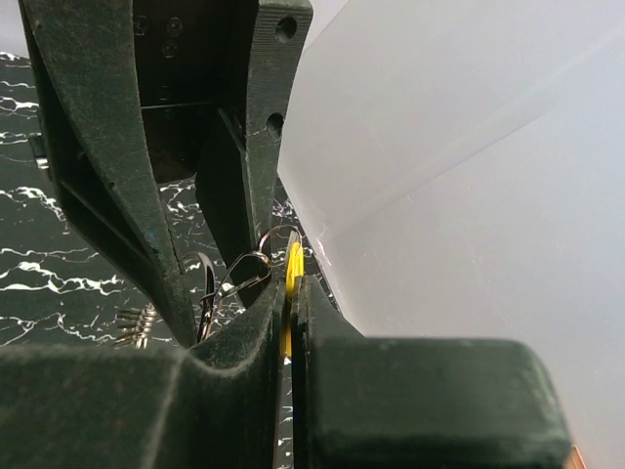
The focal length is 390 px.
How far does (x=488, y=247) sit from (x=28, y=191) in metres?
0.695

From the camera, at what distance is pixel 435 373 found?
3.7cm

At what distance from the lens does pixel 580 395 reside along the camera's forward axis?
0.585 m

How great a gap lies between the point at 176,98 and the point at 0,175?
1.576ft

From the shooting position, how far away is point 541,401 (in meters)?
0.036

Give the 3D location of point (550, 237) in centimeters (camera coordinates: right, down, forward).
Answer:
(37.6, 0.0, 60.4)

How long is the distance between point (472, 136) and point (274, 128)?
613 mm

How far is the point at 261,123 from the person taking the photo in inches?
5.50

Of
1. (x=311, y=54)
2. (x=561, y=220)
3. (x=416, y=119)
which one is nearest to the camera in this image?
(x=561, y=220)

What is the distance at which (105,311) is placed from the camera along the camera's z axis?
1.581ft

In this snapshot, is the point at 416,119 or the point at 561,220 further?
the point at 416,119

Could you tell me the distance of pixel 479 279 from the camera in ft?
2.196

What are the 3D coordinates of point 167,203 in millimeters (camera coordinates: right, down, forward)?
(-240, -57, 632)

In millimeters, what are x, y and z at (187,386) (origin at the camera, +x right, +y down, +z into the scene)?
(-12, 14, 36)

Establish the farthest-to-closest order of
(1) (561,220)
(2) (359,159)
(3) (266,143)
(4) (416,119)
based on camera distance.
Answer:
(2) (359,159), (4) (416,119), (1) (561,220), (3) (266,143)

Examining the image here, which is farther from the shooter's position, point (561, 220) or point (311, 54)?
point (311, 54)

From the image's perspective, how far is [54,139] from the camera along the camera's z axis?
0.124 m

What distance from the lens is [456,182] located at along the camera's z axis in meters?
0.687

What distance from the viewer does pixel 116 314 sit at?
1.604 ft

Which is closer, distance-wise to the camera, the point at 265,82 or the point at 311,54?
the point at 265,82

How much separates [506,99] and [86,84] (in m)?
0.682

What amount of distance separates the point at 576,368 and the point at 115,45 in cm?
71.7

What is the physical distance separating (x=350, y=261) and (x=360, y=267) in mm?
29
